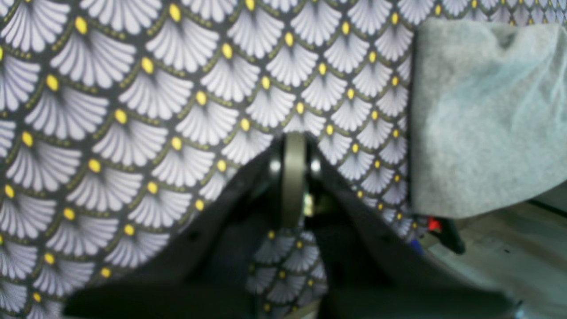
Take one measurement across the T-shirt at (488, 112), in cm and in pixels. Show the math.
Actual size ≈ 15.0 cm
Endpoints: (488, 22), (488, 211)
Size in the image = 211 - 22 = 189 px
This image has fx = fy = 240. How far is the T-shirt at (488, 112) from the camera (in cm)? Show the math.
Distance = focal length · actual size / size in the image = 240 · 15.0 / 189 = 19.0 cm
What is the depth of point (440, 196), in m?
0.193
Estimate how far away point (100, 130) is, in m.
0.117
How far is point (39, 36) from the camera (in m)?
0.100
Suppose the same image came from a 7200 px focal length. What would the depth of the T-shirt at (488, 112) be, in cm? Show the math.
Distance = focal length · actual size / size in the image = 7200 · 15.0 / 189 = 571.4 cm
